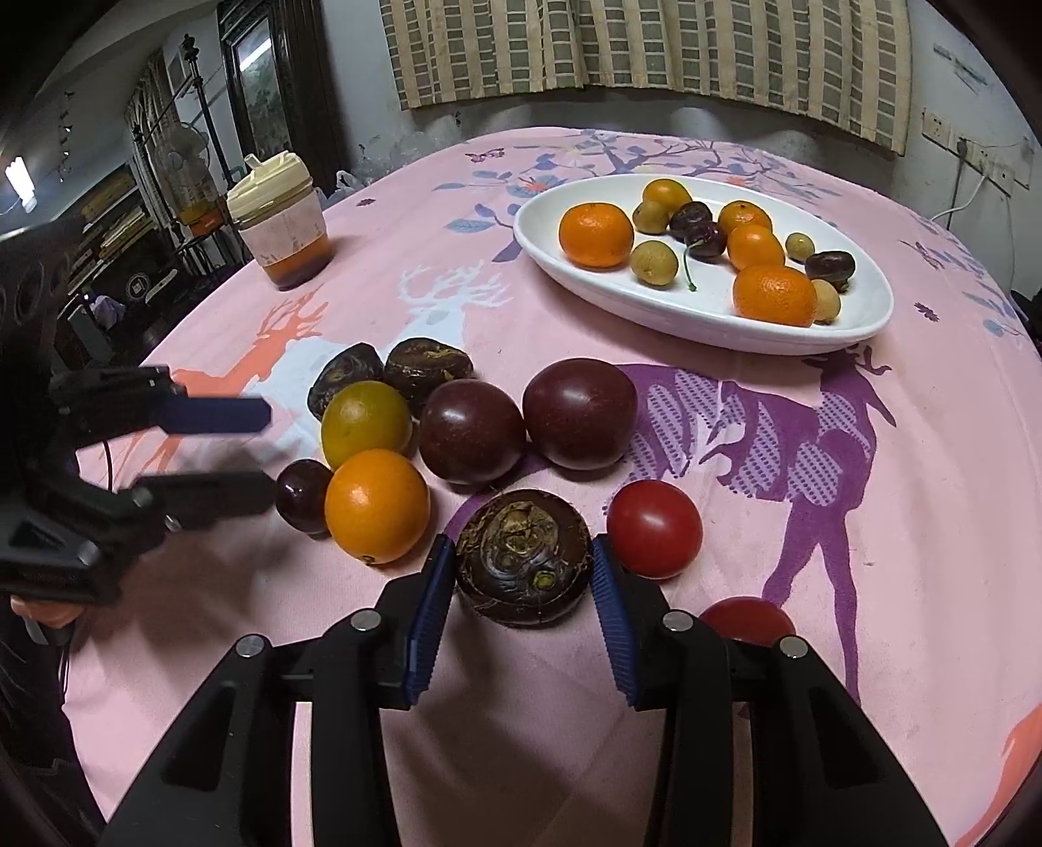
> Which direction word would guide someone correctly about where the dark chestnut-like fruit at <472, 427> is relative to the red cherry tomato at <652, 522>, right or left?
Left
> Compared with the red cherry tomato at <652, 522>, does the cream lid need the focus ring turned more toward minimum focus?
No
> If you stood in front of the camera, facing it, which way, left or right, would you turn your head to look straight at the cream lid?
Right
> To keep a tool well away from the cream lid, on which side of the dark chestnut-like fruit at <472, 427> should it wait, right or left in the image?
Right
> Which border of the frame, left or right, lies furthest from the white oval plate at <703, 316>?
Left
